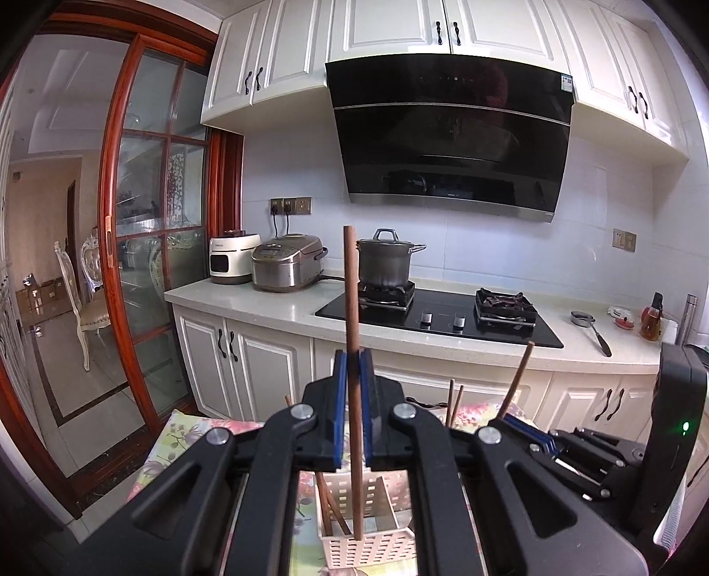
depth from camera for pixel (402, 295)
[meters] 0.93 meters
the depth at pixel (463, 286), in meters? 1.18 meters
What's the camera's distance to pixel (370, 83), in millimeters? 777 millimeters
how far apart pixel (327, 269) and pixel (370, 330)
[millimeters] 683 millimeters
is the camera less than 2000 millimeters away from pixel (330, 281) yes
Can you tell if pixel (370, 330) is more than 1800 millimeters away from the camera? no
